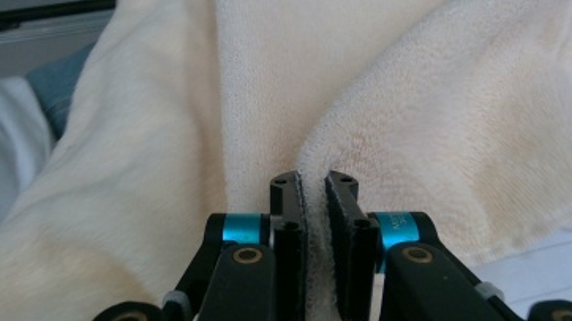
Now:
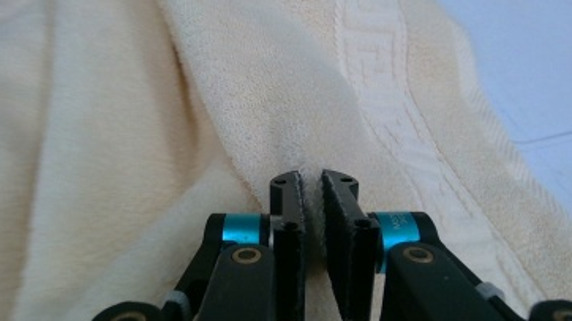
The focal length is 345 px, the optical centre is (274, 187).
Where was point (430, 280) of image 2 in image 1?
on the gripper
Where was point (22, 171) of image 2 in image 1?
[183, 138]
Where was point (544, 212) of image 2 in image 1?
out of view
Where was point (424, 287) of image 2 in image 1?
on the gripper
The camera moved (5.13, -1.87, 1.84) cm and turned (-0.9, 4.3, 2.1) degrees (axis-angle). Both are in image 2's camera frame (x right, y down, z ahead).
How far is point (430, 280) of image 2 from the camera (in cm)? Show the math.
Match in image 1: it moves with the camera, so can't triangulate
Estimated depth ~ 6.2 cm
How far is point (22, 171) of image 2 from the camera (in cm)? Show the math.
Match in image 1: (183, 138)
Lens distortion: small
Corrected for the turn = (183, 138) rotated by (0.9, -4.3, -2.1) degrees = (153, 135)
Disparity in x = 153 - 22 = 131 px
Pixels from centre = 153 - 274 = -121 px
Depth = (focal length * move right - pixels from centre * move ahead) / disparity = (345 * 5.13 - (-121) * 1.84) / 131 = (1769.85 - (-222.64)) / 131 = 1992.49 / 131 = 15.2 cm
